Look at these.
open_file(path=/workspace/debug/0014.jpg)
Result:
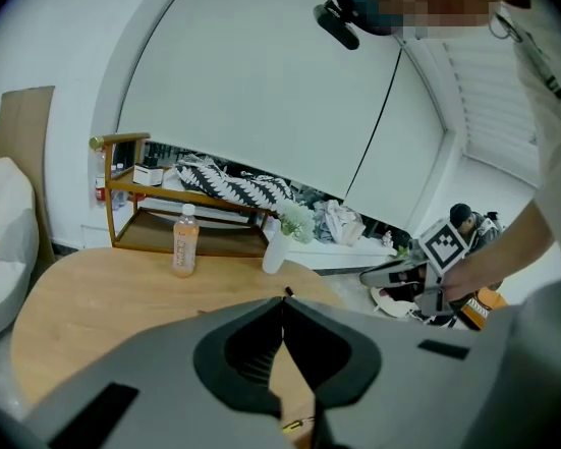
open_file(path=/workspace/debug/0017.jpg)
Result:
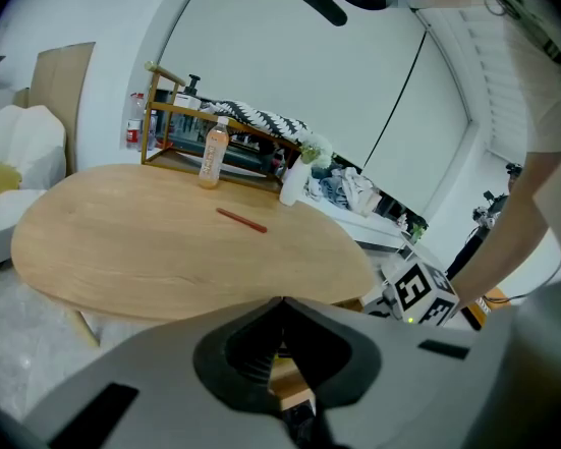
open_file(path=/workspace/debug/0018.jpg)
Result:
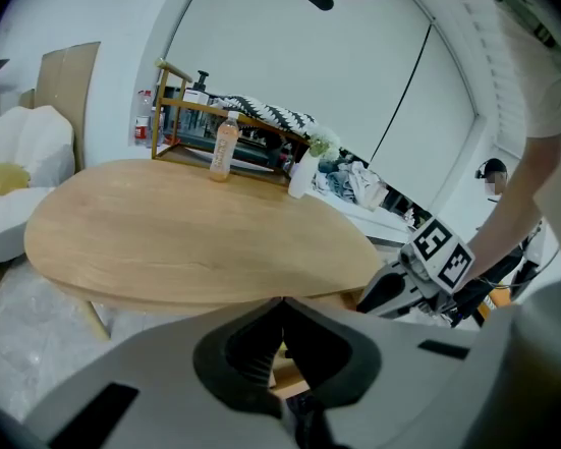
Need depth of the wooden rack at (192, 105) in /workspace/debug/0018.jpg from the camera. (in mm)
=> 401
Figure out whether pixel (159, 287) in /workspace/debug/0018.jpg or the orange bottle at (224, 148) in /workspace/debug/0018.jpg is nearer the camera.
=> pixel (159, 287) in /workspace/debug/0018.jpg
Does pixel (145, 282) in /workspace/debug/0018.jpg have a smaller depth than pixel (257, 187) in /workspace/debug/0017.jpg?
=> Yes.
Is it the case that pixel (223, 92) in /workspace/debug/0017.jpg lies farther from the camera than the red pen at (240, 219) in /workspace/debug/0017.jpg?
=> Yes.
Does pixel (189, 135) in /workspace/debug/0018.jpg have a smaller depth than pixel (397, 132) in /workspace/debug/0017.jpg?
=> Yes.
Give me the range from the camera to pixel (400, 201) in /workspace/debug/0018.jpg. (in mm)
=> 1950
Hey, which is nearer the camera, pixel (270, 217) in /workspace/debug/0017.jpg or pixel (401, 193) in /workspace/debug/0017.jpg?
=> pixel (270, 217) in /workspace/debug/0017.jpg
